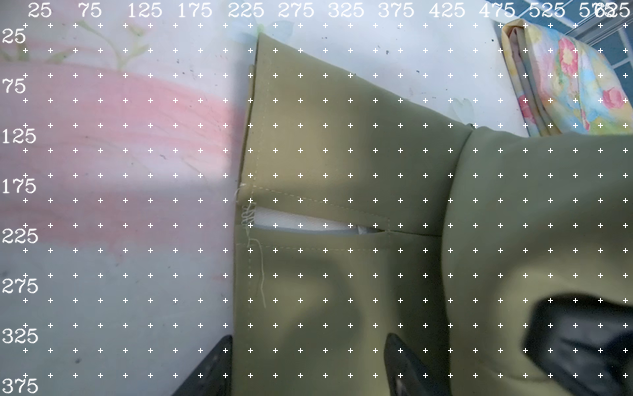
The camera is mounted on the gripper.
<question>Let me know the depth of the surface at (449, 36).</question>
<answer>Looks like 22.4 centimetres.</answer>
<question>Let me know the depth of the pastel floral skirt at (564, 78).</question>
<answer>It's roughly 27.6 centimetres from the lens.</answer>
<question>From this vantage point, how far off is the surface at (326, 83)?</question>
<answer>Somewhere near 12.8 centimetres.</answer>
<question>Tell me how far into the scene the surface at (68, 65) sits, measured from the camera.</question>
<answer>The camera is 9.0 centimetres from the surface at (68, 65).</answer>
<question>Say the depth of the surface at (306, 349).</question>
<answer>That's 10.8 centimetres.</answer>
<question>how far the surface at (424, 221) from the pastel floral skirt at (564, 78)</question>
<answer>Roughly 31.6 centimetres.</answer>
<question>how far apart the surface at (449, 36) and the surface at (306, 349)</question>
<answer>Around 29.5 centimetres, point to point.</answer>
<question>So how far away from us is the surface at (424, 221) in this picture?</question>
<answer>14.9 centimetres, roughly.</answer>
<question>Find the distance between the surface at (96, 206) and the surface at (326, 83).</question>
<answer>About 12.2 centimetres.</answer>
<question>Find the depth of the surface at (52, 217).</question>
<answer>Roughly 8.0 centimetres.</answer>
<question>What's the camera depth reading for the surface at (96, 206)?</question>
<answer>Estimated at 8.6 centimetres.</answer>
